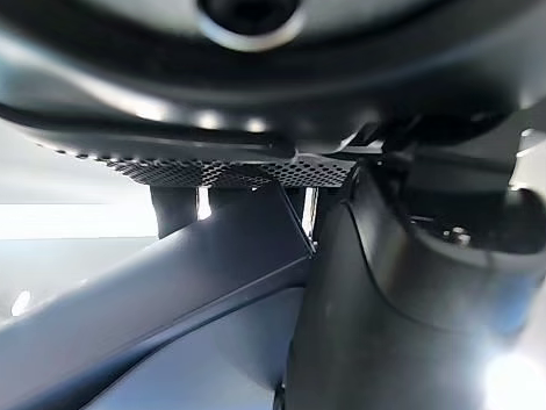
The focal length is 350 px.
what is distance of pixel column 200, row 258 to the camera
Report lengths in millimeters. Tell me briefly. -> The camera sees pixel column 200, row 258 at a depth of 101 millimeters.
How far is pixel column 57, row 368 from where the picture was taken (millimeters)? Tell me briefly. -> Pixel column 57, row 368 is at a depth of 96 millimeters.
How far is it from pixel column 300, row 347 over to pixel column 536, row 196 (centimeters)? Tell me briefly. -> Going straight from pixel column 300, row 347 to pixel column 536, row 196 covers 5.5 centimeters.
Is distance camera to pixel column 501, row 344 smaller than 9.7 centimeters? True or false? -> true
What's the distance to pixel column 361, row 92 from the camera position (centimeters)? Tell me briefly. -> The camera sees pixel column 361, row 92 at a depth of 5.9 centimeters.
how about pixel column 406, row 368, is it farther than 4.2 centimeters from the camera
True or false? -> true
